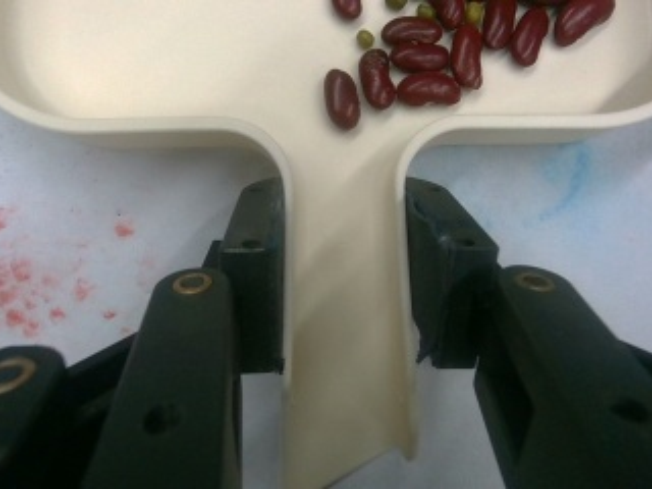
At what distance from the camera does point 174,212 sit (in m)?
0.109

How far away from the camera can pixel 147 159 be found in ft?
0.363

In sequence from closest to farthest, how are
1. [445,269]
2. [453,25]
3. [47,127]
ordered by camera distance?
[445,269]
[47,127]
[453,25]

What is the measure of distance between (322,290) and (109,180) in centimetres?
6.2

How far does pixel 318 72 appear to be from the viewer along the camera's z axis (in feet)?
0.342

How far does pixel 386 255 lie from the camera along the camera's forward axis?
0.096m

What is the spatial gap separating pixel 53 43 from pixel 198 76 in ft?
0.119

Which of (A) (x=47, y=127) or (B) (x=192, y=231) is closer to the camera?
(A) (x=47, y=127)

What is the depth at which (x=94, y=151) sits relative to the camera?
111 mm

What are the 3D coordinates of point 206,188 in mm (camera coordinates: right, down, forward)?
(-30, -14, 110)

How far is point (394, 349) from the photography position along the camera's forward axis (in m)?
0.093

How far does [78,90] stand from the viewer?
103 millimetres

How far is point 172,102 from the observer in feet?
0.339

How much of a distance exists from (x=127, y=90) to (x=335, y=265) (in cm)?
6.5

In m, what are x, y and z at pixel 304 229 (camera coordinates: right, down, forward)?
(-0.005, -0.003, 0.099)

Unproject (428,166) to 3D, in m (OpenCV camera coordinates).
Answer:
(0.024, -0.018, 0.104)

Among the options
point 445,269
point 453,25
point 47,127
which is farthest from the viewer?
point 453,25

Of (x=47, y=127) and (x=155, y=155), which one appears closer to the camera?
(x=47, y=127)

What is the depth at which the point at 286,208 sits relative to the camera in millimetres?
83

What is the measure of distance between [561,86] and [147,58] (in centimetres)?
9.9

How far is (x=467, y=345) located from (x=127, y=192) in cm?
8.8

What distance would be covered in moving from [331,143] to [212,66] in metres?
0.034

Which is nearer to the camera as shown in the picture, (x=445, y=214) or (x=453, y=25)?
(x=445, y=214)
